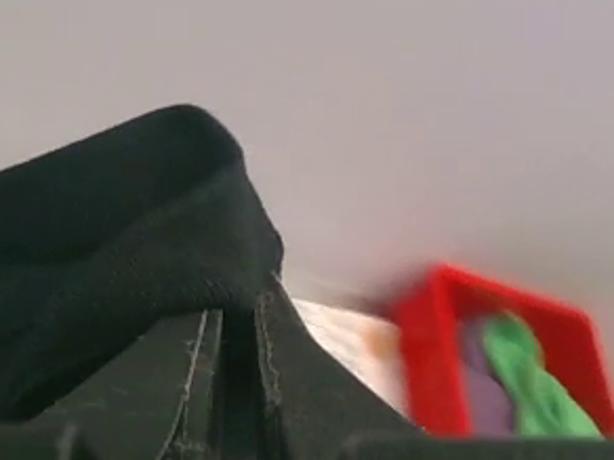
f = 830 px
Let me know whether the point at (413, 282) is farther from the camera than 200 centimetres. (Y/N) N
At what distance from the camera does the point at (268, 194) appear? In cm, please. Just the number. 71.1
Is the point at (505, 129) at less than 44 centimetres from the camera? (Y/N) N
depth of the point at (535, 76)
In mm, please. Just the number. 610
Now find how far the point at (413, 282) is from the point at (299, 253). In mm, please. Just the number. 151
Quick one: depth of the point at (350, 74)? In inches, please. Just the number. 22.9
